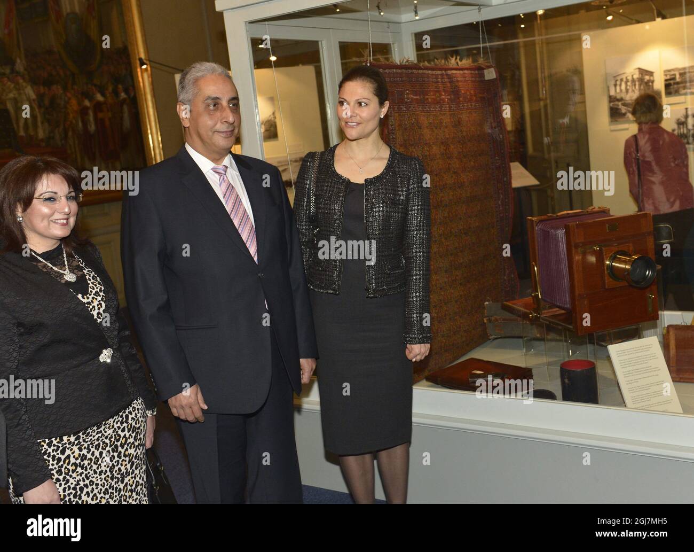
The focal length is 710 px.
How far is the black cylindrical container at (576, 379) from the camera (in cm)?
344.7
